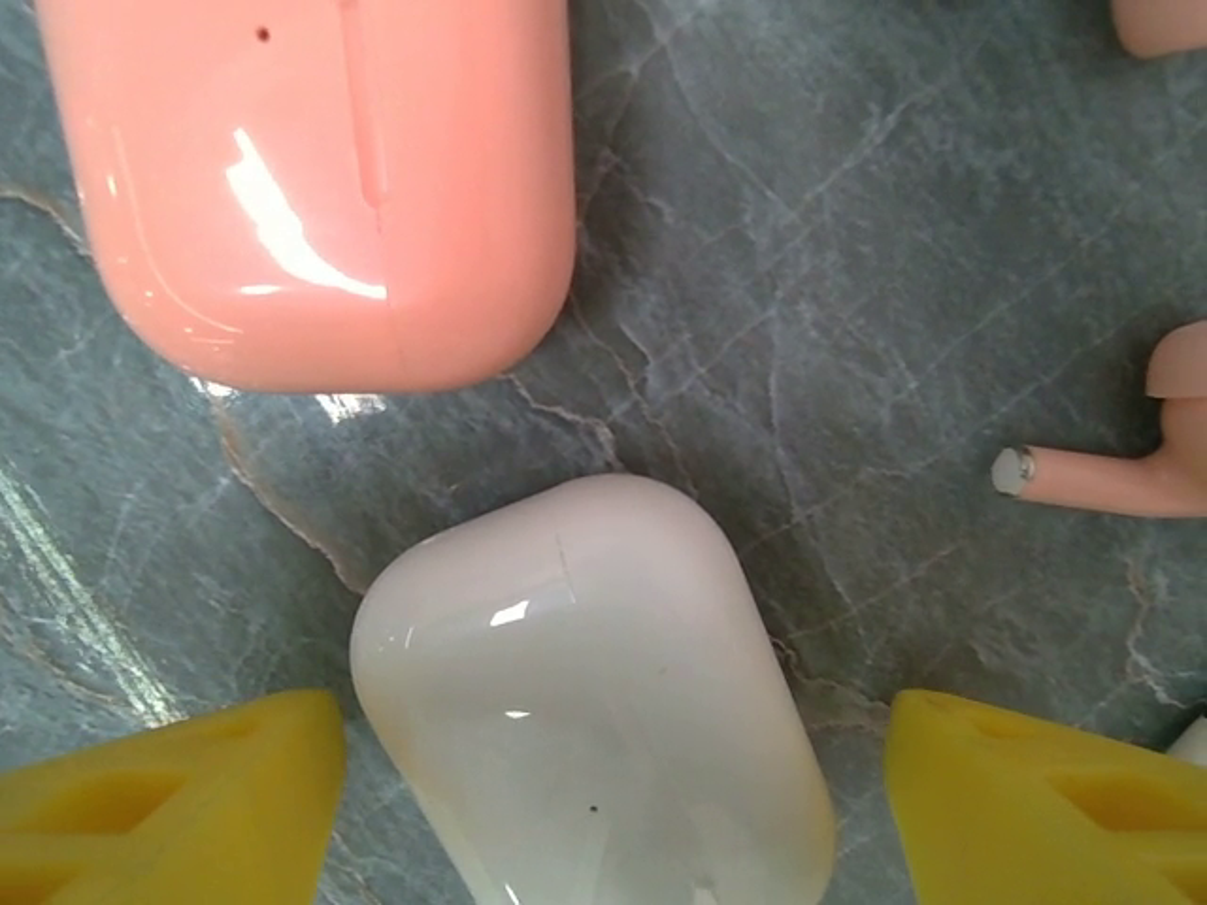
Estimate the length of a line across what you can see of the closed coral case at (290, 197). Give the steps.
Real size ~ 4.3 cm
Edge pixels: (80, 197), (574, 197)
Apparent size = 574 - 80 = 494 px
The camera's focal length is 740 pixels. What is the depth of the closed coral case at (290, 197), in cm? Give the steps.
Depth = focal length * real size / apparent size = 740 * 4.3 / 494 = 6.4 cm
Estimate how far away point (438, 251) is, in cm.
6.4
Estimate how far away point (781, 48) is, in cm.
7.4
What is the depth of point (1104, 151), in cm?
7.6
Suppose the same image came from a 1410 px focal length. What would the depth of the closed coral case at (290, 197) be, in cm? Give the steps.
Depth = focal length * real size / apparent size = 1410 * 4.3 / 494 = 12.3 cm
